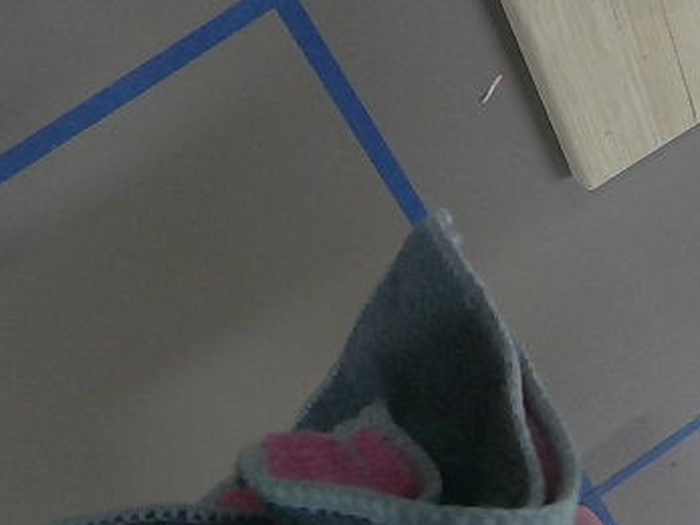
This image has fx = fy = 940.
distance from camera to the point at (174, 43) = 36.8 cm.
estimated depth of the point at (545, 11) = 39.6 cm.
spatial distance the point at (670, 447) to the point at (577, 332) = 13.8 cm.
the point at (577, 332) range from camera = 52.5 cm.
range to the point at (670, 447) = 60.6 cm.
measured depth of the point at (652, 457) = 60.5 cm.
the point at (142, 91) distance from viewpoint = 37.5 cm.
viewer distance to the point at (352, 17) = 38.5 cm.
